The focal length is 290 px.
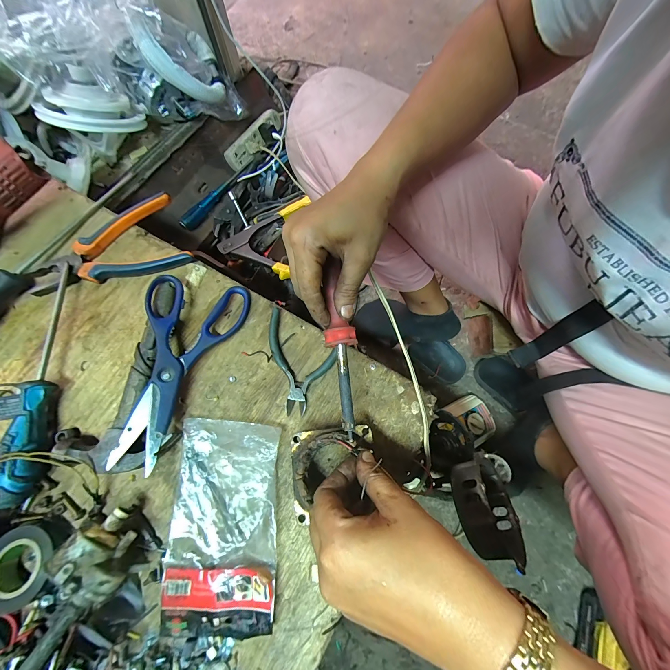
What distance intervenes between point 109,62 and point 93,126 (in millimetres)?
109

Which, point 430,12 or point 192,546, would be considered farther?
point 430,12

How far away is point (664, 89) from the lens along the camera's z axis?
0.154 meters

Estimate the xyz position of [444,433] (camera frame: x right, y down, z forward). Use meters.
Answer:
(0.144, 0.129, 0.376)

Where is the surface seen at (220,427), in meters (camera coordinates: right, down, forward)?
(-0.115, 0.093, 0.288)

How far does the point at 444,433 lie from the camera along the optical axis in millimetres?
376

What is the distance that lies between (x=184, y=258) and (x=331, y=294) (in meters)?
0.206

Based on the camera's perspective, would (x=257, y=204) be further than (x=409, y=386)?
Yes

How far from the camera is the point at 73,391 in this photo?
31.0 cm

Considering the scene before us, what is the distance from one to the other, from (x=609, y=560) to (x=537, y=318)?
0.243 meters

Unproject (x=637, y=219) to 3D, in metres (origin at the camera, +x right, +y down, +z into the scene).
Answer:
(0.201, -0.077, 0.191)

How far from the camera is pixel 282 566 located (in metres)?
0.261

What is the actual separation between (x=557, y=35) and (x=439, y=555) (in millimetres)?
367

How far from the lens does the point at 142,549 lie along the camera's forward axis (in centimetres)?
26.5

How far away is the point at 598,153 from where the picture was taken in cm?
19.2

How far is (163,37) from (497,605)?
0.849m

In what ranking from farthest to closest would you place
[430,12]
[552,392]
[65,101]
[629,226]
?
[430,12] → [65,101] → [552,392] → [629,226]

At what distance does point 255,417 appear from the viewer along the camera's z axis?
0.301m

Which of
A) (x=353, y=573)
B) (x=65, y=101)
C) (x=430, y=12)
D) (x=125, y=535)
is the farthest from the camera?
(x=430, y=12)

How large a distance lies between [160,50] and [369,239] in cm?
59.4

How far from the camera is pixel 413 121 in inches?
9.33

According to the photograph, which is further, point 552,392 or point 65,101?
point 65,101

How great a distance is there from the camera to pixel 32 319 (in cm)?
33.2
